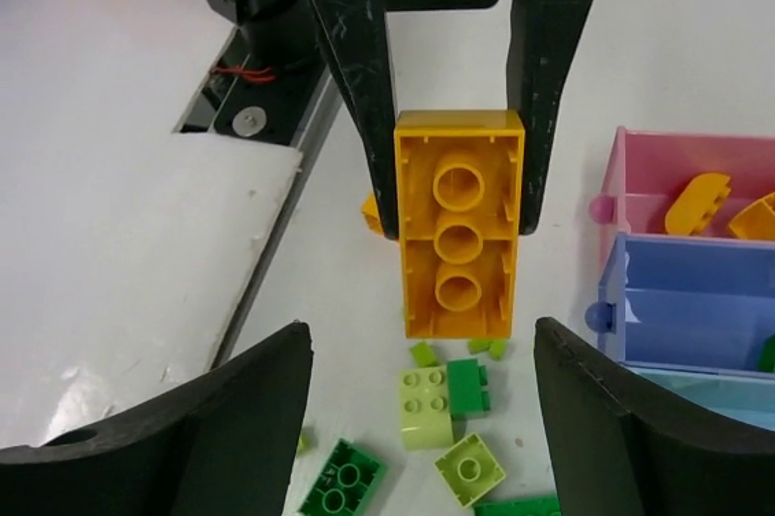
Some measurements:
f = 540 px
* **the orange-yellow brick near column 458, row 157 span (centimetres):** 6
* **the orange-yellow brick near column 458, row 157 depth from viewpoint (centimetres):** 14
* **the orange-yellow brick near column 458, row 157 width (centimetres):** 3
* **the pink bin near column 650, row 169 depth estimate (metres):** 0.36
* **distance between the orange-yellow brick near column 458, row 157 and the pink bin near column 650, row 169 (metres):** 0.27
